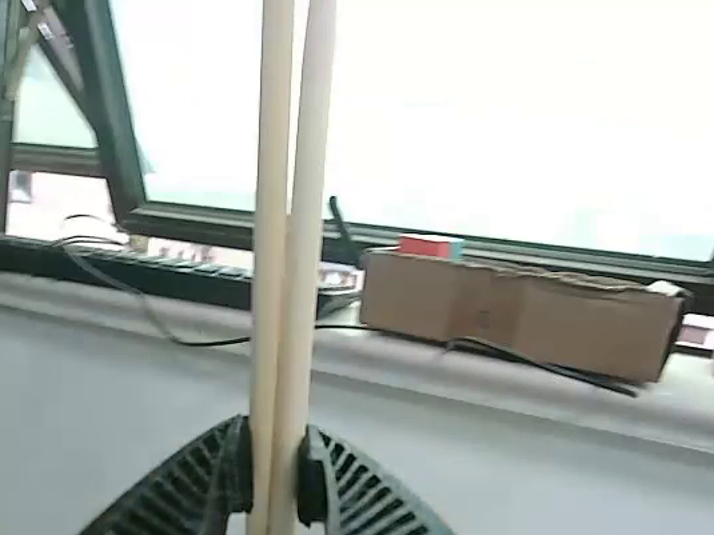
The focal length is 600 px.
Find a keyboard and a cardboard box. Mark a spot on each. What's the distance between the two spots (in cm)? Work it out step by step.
Keyboard: at (207, 283), depth ≈ 41.8 cm
Cardboard box: at (601, 326), depth ≈ 32.2 cm
Difference across the image ≈ 22.9 cm
Depth difference = 41.8 - 32.2 = 9.6 cm
Total distance = √(difference across the image² + depth difference²) = √(22.9² + 9.6²) = 24.8 cm
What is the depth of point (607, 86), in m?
0.618
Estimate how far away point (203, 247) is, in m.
0.853
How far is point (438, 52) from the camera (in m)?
0.665
